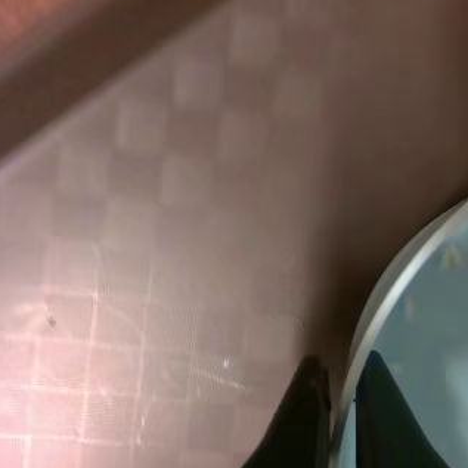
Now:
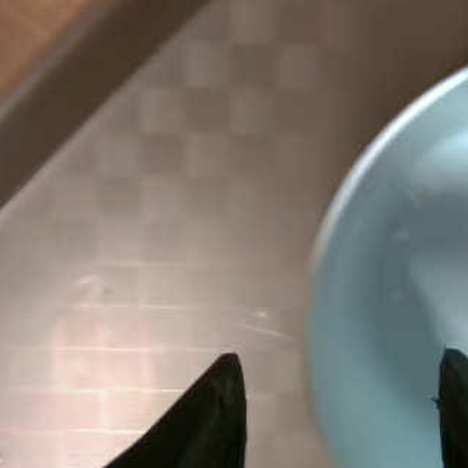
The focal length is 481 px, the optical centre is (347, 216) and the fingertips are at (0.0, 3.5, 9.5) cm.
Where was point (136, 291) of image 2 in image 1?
[85, 326]
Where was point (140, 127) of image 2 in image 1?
[114, 140]
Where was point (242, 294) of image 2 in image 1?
[207, 338]
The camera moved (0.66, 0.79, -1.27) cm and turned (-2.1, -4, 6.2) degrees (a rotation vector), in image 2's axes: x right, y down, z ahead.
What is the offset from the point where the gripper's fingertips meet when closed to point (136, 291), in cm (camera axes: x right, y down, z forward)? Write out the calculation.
Same point in image 1: (85, 326)
Lens distortion: small
With the camera's turn undone = (85, 326) rotated by (2.1, 4, -6.2) degrees = (141, 329)
Disparity in y = 329 - 291 = 38 px
Pixels from centre = 329 - 216 = 113 px
Depth = (focal length × move down - pixels from centre × move ahead) / disparity = (481 × 0.79 - 113 × (-1.27)) / 38 = (379.99 - (-143.51)) / 38 = 523.5 / 38 = 13.8 cm
Right of the camera = (x - centre x) × depth / focal length = (136 - 347) × 13.8 / 481 = -6.1 cm
Down from the camera = (y - centre y) × depth / focal length = (291 - 216) × 13.8 / 481 = 2.2 cm
Offset = (right, down, depth) - fingertips = (-6.1, 2.2, 13.8) - (0.0, 3.5, 9.5) = (-6.1, -1.3, 4.3) cm
If I closed now, would that point be between the fingertips? no
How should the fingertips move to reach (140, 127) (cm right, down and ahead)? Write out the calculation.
Same point in image 1: (114, 140)
Lens distortion: small
With the camera's turn undone = (114, 140) rotated by (2.1, 4, -6.2) degrees = (145, 148)
Disparity in y = 148 - 127 = 21 px
Pixels from centre = 148 - 216 = -68 px
Depth = (focal length × move down - pixels from centre × move ahead) / disparity = (481 × 0.79 - (-68) × (-1.27)) / 21 = (379.99 - 86.36) / 21 = 293.63 / 21 = 14.0 cm
Right of the camera = (x - centre x) × depth / focal length = (140 - 347) × 14.0 / 481 = -6.0 cm
Down from the camera = (y - centre y) × depth / focal length = (127 - 216) × 14.0 / 481 = -2.6 cm
Offset = (right, down, depth) - fingertips = (-6.0, -2.6, 14.0) - (0.0, 3.5, 9.5) = (-6.0, -6.1, 4.5) cm
If I closed now, would that point be between the fingertips? no
